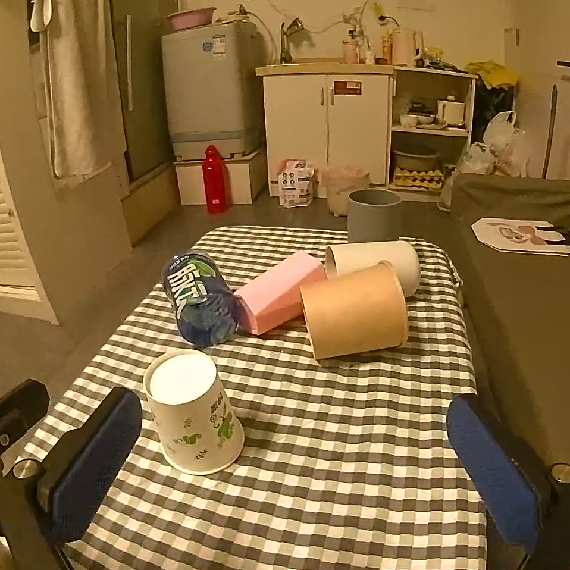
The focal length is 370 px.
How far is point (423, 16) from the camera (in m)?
1.732
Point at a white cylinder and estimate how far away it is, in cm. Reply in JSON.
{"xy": [344, 258], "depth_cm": 39.5}
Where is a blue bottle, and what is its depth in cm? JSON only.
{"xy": [205, 306], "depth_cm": 34.8}
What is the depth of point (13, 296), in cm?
119.3
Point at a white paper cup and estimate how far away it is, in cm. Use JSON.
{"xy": [199, 427], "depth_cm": 23.1}
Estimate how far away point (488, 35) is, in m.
1.696
